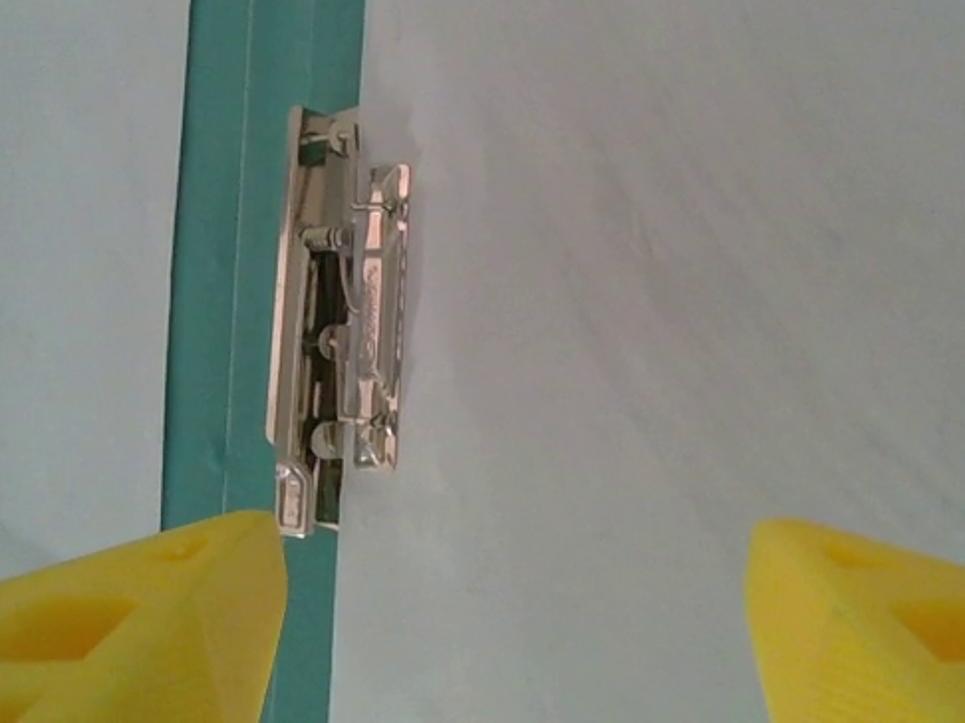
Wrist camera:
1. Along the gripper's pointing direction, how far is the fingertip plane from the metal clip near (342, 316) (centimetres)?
9.2
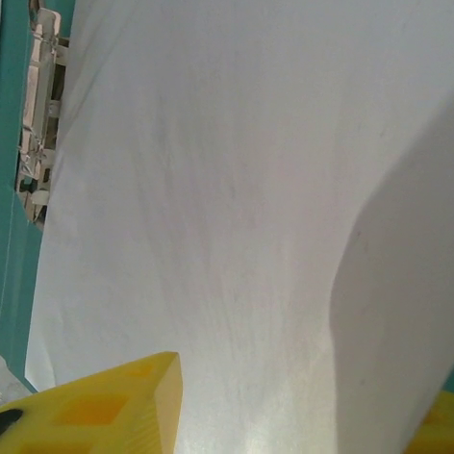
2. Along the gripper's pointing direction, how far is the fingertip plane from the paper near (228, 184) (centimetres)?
7.0
